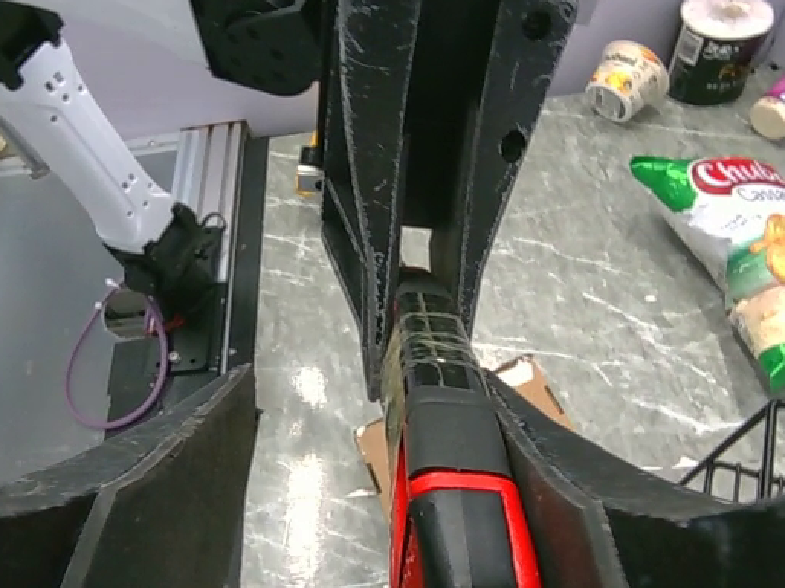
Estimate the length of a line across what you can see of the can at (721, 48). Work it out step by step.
Physical size ≈ 9.3 cm
Edges: (677, 39), (757, 56)
Apparent size = sqrt((757 - 677)^2 + (56 - 39)^2) = 82 px
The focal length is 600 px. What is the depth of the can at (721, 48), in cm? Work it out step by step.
Depth = focal length * physical size / apparent size = 600 * 9.3 / 82 = 68.0 cm
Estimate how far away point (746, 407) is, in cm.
56.7
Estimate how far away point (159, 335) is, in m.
0.672
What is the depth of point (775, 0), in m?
0.750
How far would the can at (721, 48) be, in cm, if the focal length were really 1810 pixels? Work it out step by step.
Depth = focal length * physical size / apparent size = 1810 * 9.3 / 82 = 205.3 cm
